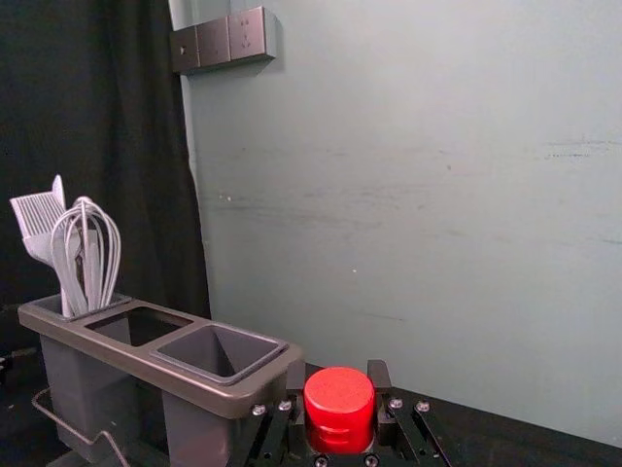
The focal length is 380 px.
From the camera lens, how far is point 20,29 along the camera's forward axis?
2.301 ft

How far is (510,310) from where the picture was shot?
25.98 inches

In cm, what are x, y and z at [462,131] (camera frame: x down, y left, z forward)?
(-17.3, -25.6, 64.1)

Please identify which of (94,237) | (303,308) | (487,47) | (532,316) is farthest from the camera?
(303,308)

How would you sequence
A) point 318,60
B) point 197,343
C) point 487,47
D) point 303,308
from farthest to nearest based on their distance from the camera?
point 303,308
point 318,60
point 487,47
point 197,343

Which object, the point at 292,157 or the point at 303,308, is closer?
the point at 292,157

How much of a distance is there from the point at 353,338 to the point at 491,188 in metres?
0.411

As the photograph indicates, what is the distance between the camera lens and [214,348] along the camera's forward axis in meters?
0.253

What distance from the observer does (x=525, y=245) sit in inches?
24.78

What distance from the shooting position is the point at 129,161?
2.823ft

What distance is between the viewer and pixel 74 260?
0.961 ft

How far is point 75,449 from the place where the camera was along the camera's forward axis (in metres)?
0.306

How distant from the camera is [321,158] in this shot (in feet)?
2.552

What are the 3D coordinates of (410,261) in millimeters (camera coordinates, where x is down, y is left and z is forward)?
(51, -191, 729)

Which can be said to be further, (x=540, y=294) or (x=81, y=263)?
(x=540, y=294)

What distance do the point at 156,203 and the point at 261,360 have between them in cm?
79.1

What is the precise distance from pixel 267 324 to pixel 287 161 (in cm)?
39.4

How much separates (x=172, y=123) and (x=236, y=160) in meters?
0.177

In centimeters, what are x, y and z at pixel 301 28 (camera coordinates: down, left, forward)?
(-40.2, 1.6, 74.3)

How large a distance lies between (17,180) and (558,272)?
0.989 metres

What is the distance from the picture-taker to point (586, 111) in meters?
0.555

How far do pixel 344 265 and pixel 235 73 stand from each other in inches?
18.92
